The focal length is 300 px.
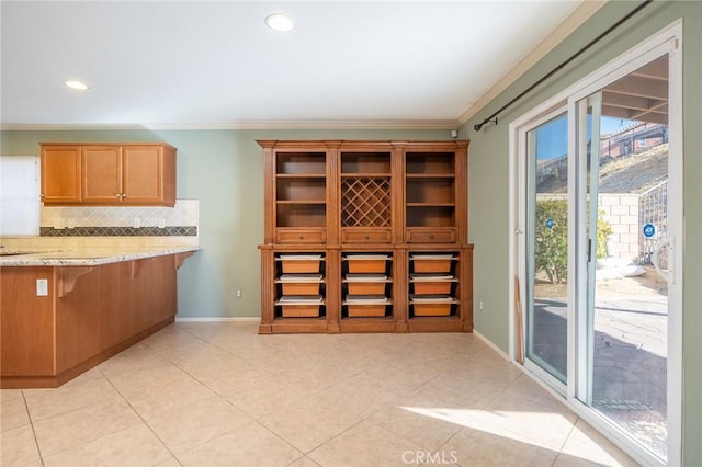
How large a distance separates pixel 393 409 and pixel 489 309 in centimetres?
160

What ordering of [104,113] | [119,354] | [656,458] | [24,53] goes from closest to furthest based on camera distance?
[656,458], [24,53], [119,354], [104,113]

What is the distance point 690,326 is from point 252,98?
343 cm

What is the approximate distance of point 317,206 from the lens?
3.74m

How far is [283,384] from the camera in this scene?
224 centimetres

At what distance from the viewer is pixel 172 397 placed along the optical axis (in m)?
2.06

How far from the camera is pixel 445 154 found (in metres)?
3.68

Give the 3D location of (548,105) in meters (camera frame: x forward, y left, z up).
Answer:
(2.10, -1.38, 0.89)

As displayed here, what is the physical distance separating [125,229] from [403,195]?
3.40 meters

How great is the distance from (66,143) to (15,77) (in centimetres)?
101

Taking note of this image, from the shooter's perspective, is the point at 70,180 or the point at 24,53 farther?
the point at 70,180

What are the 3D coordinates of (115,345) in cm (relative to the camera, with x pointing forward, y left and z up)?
(275, 215, -103)

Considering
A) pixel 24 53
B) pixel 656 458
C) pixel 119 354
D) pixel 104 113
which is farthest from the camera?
pixel 104 113

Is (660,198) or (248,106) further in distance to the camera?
(248,106)

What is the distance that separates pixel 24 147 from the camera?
3.77m

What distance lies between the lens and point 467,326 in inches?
132

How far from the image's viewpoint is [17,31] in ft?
6.47

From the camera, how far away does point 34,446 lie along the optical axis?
62.9 inches

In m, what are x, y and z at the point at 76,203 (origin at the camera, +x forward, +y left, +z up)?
(3.44, 3.13, 0.34)

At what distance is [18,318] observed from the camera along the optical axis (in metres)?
2.17

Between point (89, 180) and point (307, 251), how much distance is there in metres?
2.61

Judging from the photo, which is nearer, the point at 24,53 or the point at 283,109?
the point at 24,53

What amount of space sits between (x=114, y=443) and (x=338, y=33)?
274cm
